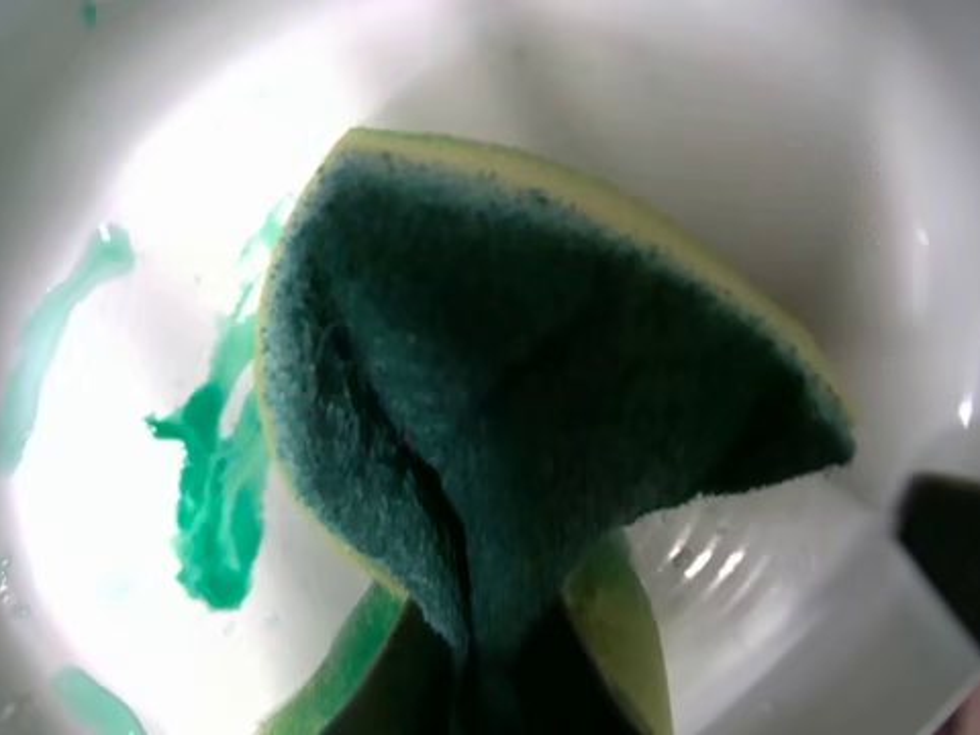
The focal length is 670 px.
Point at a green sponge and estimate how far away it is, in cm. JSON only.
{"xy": [535, 378], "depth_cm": 7.8}
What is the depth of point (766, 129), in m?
0.095
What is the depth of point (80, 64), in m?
0.074
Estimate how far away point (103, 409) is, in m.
0.091
